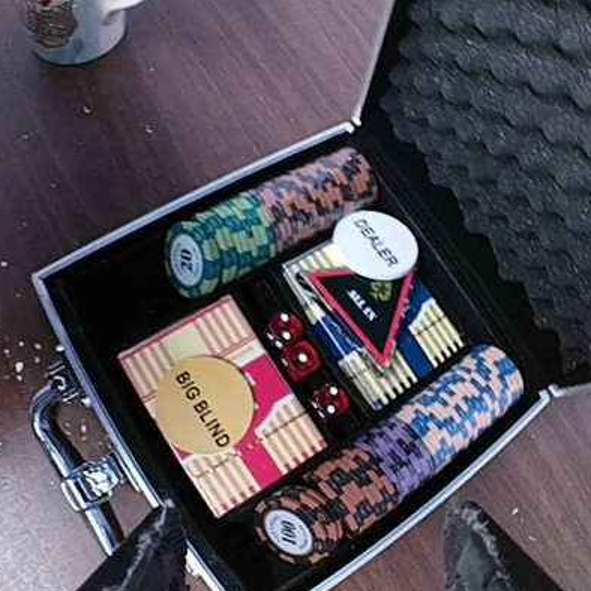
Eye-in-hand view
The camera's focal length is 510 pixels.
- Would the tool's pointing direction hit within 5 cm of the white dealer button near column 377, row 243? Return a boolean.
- True
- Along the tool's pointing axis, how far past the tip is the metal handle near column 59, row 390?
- About 11.2 cm
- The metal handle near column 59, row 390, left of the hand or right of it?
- Left
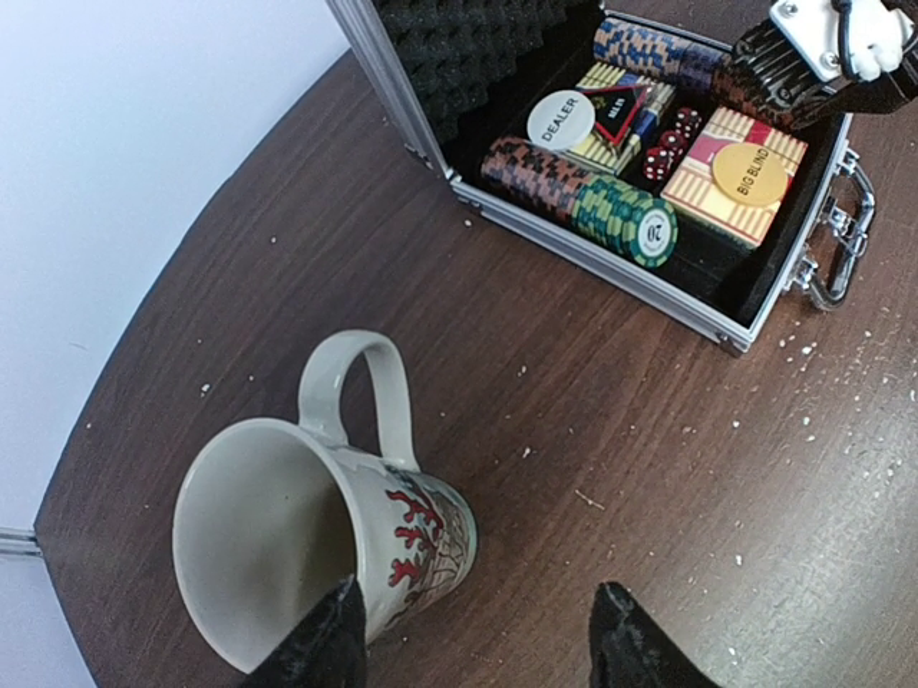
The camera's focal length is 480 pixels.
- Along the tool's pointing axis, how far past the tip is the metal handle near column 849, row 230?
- About 16.8 cm
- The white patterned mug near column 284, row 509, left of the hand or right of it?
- Left
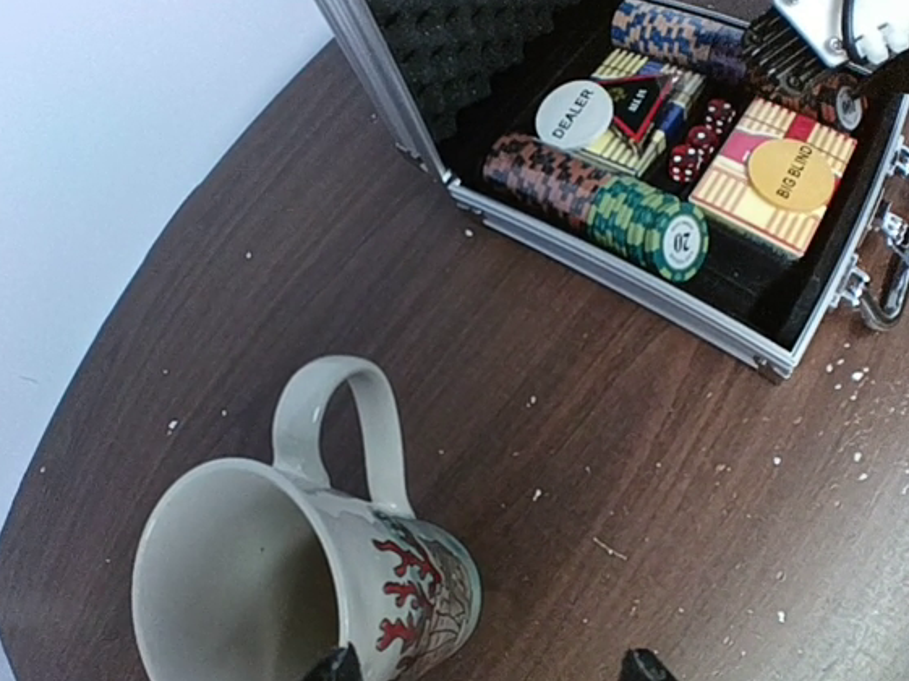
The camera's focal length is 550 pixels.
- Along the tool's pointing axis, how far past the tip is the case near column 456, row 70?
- About 24.2 cm
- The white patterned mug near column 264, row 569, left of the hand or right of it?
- Left
